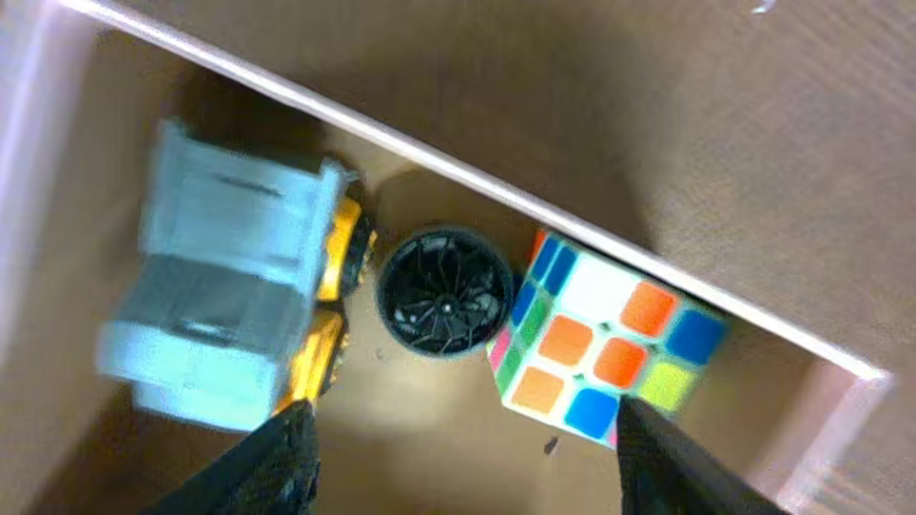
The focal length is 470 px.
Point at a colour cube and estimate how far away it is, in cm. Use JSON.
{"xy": [608, 336], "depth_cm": 14.8}
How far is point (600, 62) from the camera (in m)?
0.19
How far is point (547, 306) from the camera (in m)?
0.15
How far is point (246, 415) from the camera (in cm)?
13.3
